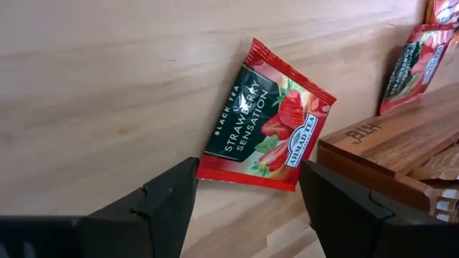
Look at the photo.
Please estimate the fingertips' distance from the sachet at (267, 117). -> The gap from the gripper tips to the sachet at (267, 117) is around 0.029 meters.
